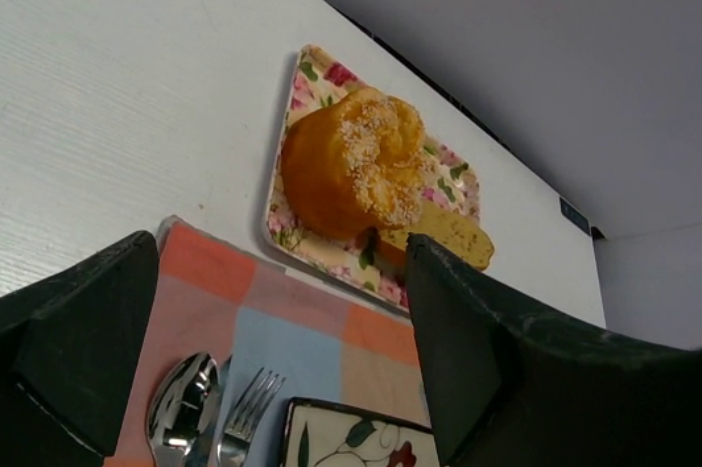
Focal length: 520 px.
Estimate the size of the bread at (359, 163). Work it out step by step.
Actual size ~ 12.5 cm
Edge pixels: (283, 184), (423, 146)
Size in pixels = sqrt((423 - 283)**2 + (184 - 146)**2) = 145 px
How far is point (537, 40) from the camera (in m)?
0.599
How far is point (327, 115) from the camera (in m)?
0.406
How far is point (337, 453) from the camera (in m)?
0.375
